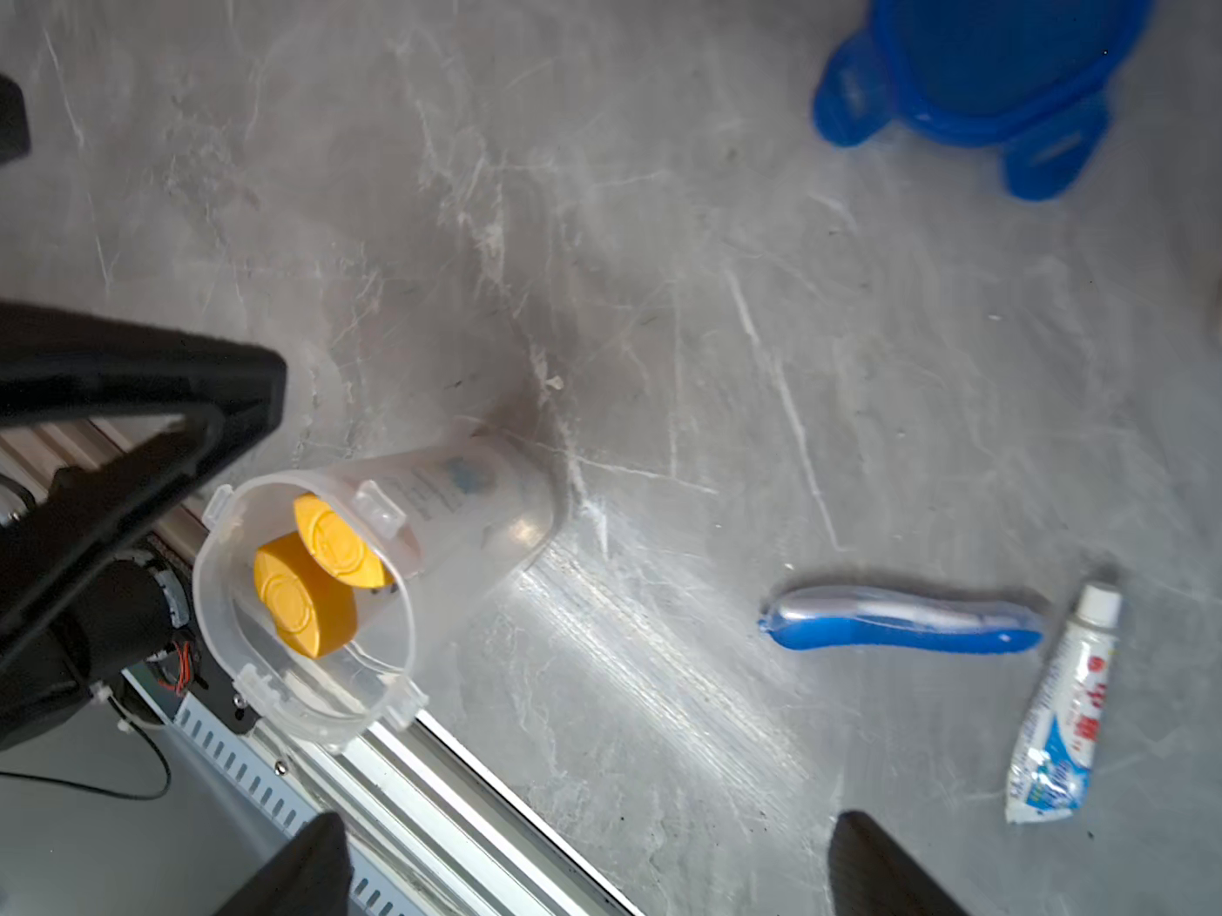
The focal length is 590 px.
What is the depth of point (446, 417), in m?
0.305
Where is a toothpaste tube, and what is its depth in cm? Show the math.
Position in the image: (1062, 724)
Edges: (1038, 822), (1089, 583)
Size in the image = √((1089 − 1038)² + (822 − 583)²) = 244 px
Actual size ≈ 10.2 cm
Distance = focal length × actual size / size in the image = 590 × 10.2 / 244 = 24.7 cm
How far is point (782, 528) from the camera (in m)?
0.268
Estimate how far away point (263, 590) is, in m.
0.204
